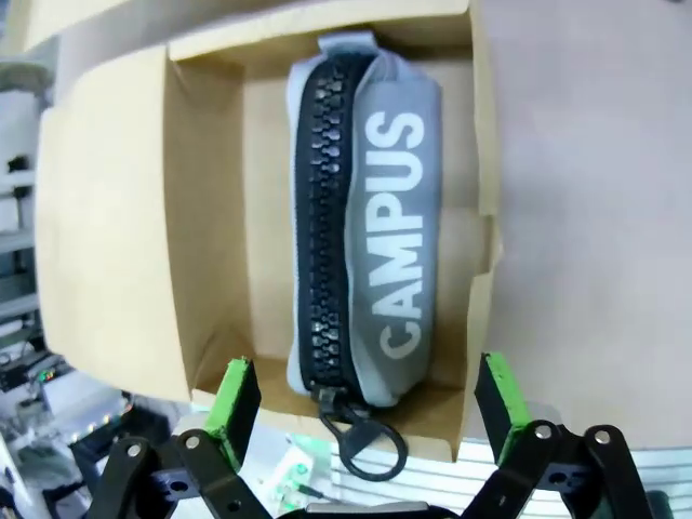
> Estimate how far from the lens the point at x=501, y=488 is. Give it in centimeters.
About 7.1 centimeters
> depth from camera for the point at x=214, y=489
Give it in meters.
About 0.075 meters
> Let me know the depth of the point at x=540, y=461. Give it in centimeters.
About 7.7 centimeters
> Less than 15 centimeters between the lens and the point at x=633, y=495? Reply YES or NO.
YES
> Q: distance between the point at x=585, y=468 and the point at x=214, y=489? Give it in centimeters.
About 8.9 centimeters
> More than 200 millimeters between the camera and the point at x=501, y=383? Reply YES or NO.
NO
